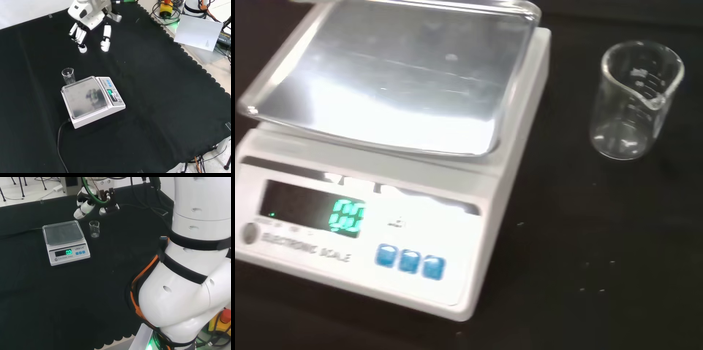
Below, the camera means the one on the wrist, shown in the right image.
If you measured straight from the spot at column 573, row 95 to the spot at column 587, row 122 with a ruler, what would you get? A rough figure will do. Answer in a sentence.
The distance separating the spot at column 573, row 95 and the spot at column 587, row 122 is roughly 0.03 meters.

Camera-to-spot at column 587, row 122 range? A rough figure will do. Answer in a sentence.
The photo places the spot at column 587, row 122 at a depth of 0.38 meters.

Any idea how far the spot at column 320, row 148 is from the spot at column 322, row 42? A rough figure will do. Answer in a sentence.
The estimated distance from the spot at column 322, row 42 to the spot at column 320, row 148 is 0.10 meters.

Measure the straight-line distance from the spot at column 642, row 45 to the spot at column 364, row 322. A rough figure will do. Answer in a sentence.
Going straight from the spot at column 642, row 45 to the spot at column 364, row 322 covers 0.27 meters.

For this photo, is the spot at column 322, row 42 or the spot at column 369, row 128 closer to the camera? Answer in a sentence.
In the comparison between the spot at column 322, row 42 and the spot at column 369, row 128, the closer to the camera is the spot at column 369, row 128.

